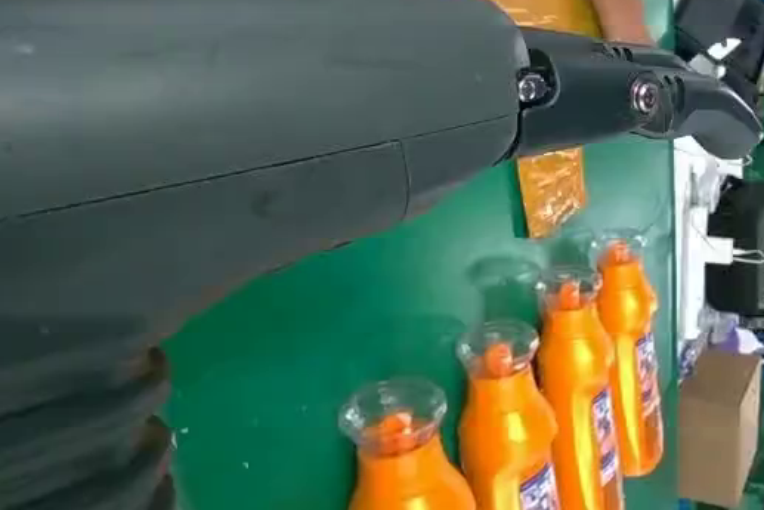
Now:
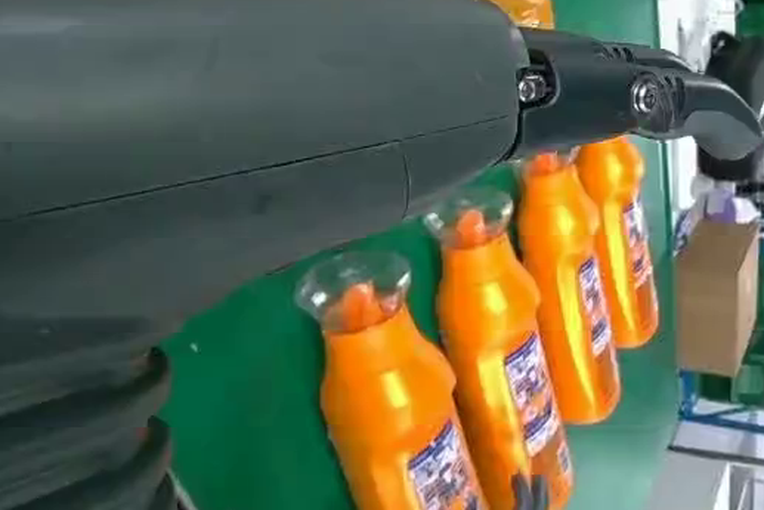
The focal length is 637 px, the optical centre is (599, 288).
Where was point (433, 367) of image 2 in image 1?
[457, 494]
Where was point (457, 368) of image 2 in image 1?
[477, 496]
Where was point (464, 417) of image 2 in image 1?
out of view
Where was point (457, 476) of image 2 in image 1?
out of view
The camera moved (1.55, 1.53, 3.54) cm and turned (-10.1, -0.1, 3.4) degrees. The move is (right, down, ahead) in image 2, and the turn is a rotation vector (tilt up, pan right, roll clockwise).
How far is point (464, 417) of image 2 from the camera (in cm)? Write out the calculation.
In image 1: out of view, so can't triangulate
Estimated depth ≈ 47.4 cm
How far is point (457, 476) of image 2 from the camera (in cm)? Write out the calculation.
In image 1: out of view, so can't triangulate
Estimated depth ≈ 40.4 cm
